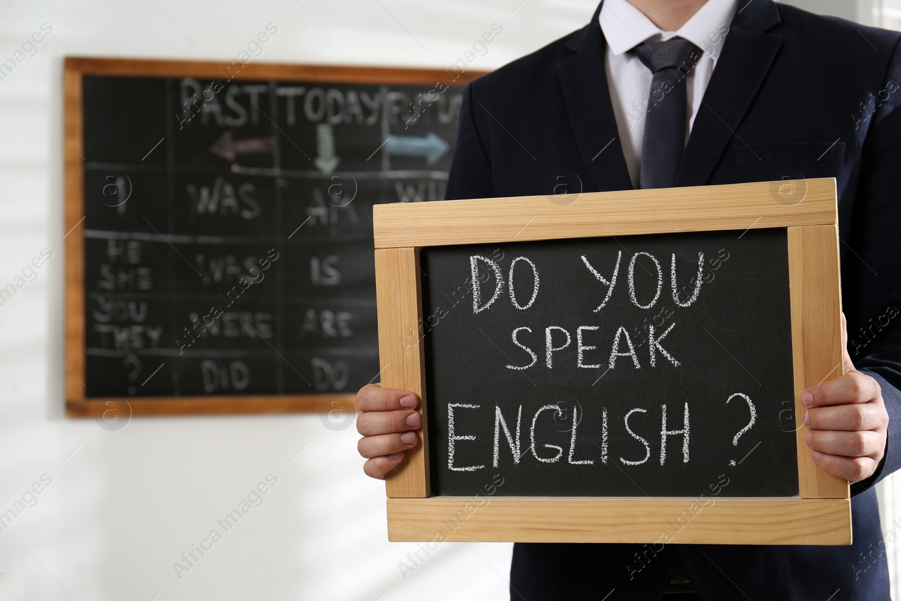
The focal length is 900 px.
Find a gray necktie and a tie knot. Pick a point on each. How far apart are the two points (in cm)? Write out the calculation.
Gray necktie: pixel (666, 108), depth ≈ 74.8 cm
Tie knot: pixel (667, 54), depth ≈ 76.1 cm
Gap in the image plane ≈ 4.9 cm
Depth gap = 76.1 - 74.8 = 1.3 cm
Straight-line distance = √(gap in the image plane² + depth gap²) = √(4.9² + 1.3²) = 5.1 cm
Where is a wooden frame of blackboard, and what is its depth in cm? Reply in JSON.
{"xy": [601, 222], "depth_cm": 64.9}
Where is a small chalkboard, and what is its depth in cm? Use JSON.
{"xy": [616, 363], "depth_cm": 65.7}
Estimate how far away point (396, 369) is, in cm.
66.7
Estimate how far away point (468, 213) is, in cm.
66.3
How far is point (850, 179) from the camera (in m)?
0.719
